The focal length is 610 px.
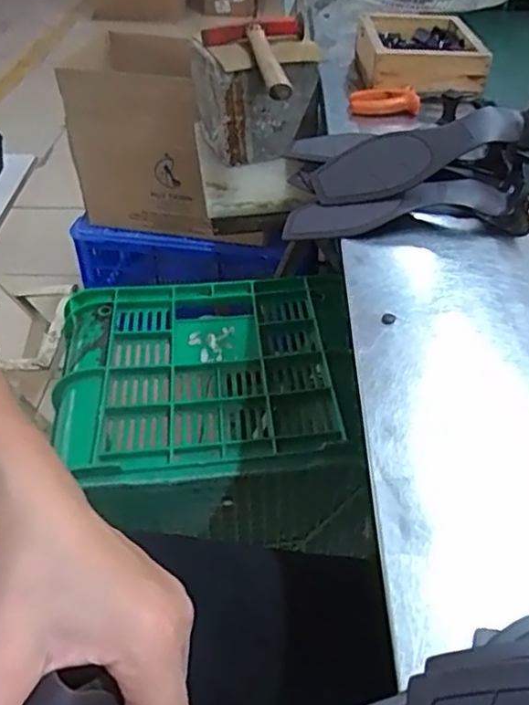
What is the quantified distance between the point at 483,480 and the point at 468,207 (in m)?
0.282

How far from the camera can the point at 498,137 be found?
1.801 feet

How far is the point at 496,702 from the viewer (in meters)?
0.185

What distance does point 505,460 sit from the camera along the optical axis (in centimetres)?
36.8

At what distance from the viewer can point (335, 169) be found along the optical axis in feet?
1.985

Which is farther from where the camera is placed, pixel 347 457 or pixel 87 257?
pixel 87 257

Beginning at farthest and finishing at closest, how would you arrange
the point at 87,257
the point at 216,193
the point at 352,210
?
the point at 87,257, the point at 216,193, the point at 352,210

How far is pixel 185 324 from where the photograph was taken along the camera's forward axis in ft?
2.689

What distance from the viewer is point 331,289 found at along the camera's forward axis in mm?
861

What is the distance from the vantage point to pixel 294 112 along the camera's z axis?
3.051 feet

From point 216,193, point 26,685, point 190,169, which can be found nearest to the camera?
point 26,685

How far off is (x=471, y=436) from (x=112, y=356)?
51.3cm

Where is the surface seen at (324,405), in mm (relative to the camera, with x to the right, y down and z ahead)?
(70, 62, 710)

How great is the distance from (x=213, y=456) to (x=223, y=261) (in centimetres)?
89.9

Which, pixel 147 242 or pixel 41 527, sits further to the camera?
pixel 147 242

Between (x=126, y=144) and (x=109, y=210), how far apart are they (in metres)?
0.182

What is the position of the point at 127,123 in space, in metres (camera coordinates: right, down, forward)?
(-0.315, -0.527, 1.395)

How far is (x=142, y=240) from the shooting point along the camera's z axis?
1539 mm

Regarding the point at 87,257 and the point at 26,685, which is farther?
the point at 87,257

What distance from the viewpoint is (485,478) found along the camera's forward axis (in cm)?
36.1

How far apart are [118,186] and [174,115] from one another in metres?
0.235

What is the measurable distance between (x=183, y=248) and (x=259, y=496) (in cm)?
96.1

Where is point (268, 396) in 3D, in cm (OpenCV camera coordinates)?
(0.5, 5.1, 71.6)
